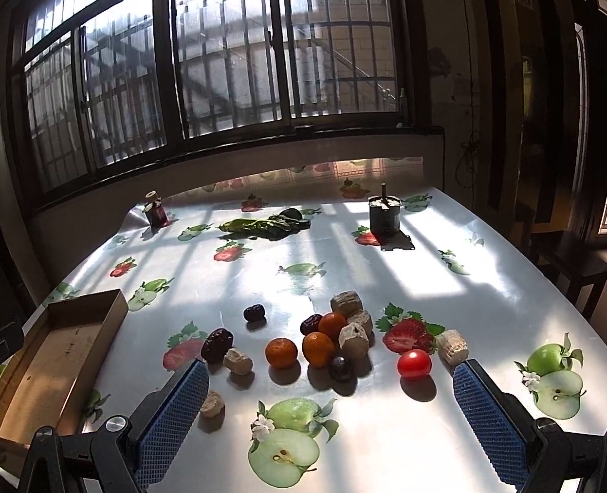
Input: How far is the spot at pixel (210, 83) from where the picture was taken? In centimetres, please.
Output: About 134.5cm.
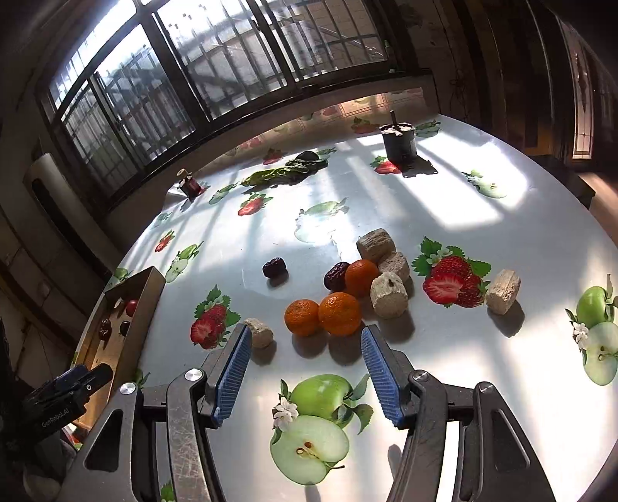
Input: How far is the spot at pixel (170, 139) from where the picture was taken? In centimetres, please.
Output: About 125.6cm.
